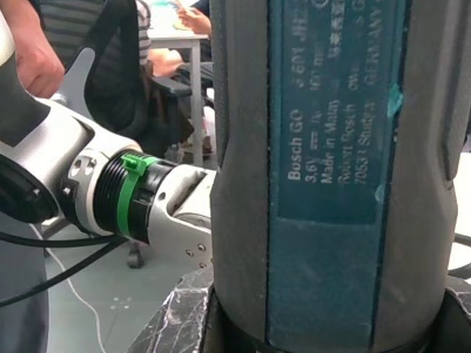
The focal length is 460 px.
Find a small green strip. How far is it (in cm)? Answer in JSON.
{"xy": [136, 165], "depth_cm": 27.0}
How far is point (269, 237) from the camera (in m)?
0.06
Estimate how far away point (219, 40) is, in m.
0.06
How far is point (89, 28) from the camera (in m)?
1.12
